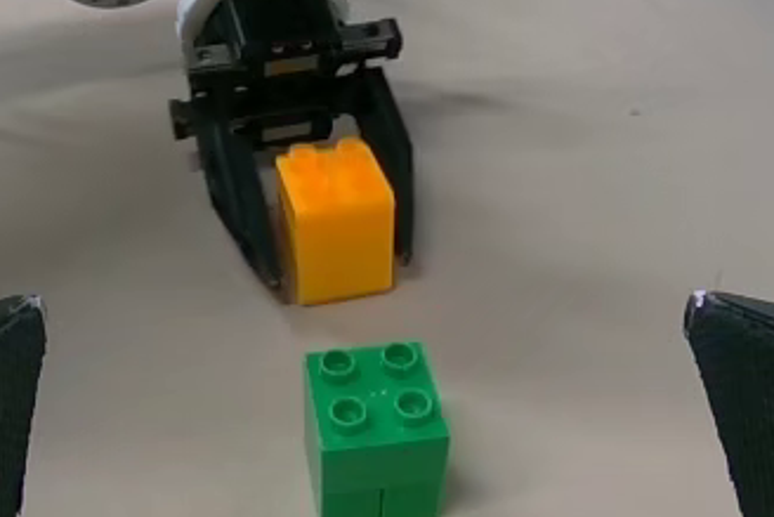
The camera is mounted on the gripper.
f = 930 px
Q1. Does the yellow-orange cube located at 333,192 measure less than 7.6 centimetres from side to side?
A1. yes

Q2. Tell which is farther away: the yellow-orange cube located at 333,192 or the green cube located at 376,430.
A2. the yellow-orange cube

